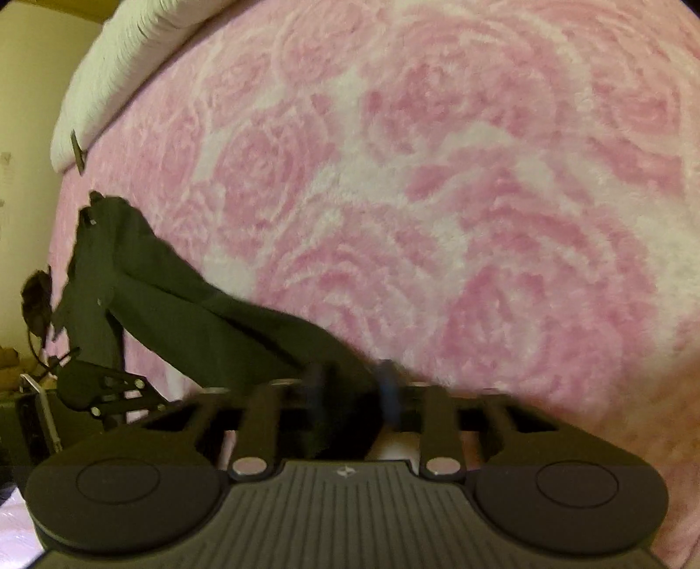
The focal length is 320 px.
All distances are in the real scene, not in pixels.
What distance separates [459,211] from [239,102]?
244mm

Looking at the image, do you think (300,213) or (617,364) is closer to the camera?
(617,364)

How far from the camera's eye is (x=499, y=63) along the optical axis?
0.436 ft

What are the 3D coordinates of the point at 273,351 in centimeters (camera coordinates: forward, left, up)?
(18.9, 4.1, -3.4)

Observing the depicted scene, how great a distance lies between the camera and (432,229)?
0.159m

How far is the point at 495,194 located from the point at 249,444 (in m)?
0.145

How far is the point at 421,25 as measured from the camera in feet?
0.522

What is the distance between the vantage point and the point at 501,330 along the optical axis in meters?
0.138

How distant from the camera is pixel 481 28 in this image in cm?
13.6

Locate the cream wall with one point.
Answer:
(25, 87)

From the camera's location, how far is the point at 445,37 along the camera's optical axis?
0.493 ft

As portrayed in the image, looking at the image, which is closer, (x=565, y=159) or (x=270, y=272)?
(x=565, y=159)

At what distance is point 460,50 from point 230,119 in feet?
0.729

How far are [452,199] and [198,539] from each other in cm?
16.5

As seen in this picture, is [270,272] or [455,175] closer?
[455,175]

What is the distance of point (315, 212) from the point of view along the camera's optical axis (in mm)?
205

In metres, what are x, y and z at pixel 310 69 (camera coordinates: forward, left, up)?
(0.214, 0.026, 0.178)

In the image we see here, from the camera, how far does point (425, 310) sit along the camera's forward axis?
161mm
